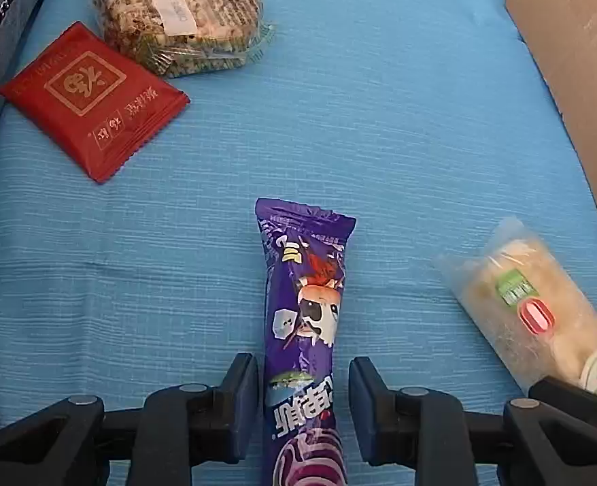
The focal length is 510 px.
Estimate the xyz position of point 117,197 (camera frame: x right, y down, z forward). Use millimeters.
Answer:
(-71, -18, 191)

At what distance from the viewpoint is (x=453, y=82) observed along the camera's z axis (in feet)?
0.945

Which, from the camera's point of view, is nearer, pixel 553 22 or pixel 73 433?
pixel 73 433

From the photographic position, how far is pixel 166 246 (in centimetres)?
18.7

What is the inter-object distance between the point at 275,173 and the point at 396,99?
9.1 centimetres

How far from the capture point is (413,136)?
25.4 cm

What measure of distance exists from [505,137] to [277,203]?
0.174 m

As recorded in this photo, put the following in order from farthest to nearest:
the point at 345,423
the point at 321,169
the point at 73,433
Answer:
the point at 321,169 > the point at 345,423 > the point at 73,433

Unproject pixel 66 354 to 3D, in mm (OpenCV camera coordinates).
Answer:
(-78, 37, 156)

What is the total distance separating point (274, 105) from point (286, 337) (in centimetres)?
13.0

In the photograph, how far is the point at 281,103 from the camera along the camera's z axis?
0.239 m

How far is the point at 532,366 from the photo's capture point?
172mm

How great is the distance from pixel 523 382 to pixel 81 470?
164 mm

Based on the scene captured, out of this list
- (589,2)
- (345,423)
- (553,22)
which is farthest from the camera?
(553,22)

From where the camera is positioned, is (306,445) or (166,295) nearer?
(306,445)

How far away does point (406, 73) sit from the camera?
0.911ft

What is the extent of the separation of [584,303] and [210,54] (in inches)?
7.60

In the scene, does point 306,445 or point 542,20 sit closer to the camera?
point 306,445

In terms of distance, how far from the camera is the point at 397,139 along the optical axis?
0.249 metres

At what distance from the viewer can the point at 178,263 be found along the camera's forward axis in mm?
185

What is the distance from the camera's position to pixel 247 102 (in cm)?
23.3

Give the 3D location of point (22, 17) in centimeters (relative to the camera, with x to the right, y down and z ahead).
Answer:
(-14.2, -11.6, 21.3)

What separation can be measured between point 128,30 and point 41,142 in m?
0.063
